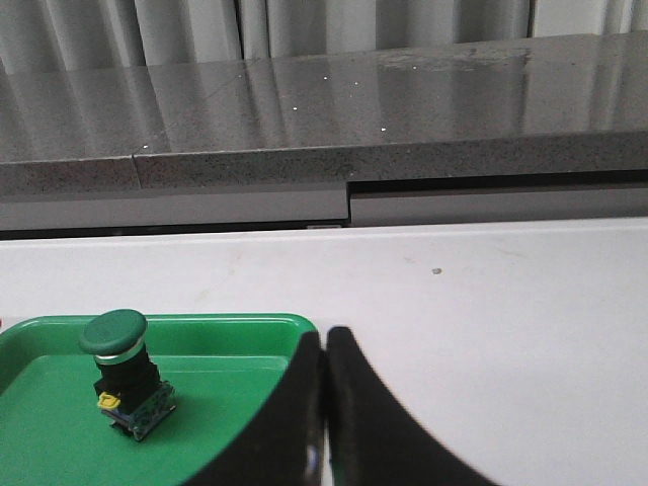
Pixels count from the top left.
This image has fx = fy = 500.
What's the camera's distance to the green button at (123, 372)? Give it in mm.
298 millimeters
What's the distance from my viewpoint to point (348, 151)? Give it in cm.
50.5 centimeters
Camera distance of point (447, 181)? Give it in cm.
53.8 centimeters
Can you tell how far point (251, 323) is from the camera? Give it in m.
0.379 meters
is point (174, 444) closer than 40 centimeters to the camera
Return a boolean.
true
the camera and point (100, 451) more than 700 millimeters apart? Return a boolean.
false
